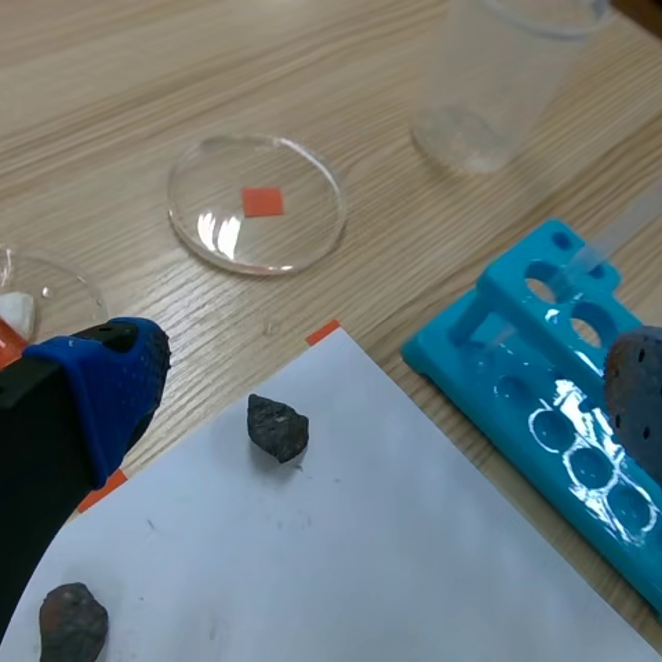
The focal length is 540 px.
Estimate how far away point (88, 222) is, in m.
0.260
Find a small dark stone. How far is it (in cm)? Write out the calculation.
Location: (276, 429)
Edges: (248, 408), (303, 447)
Apparent size = sqrt((303 - 248)^2 + (447 - 408)^2) = 67 px
Real size ≈ 2.7 cm
Depth = focal length * real size / apparent size = 540 * 2.7 / 67 = 21.8 cm
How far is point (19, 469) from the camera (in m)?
0.076
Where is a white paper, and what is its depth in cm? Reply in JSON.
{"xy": [334, 553], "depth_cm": 20.7}
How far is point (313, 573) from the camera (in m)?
0.202
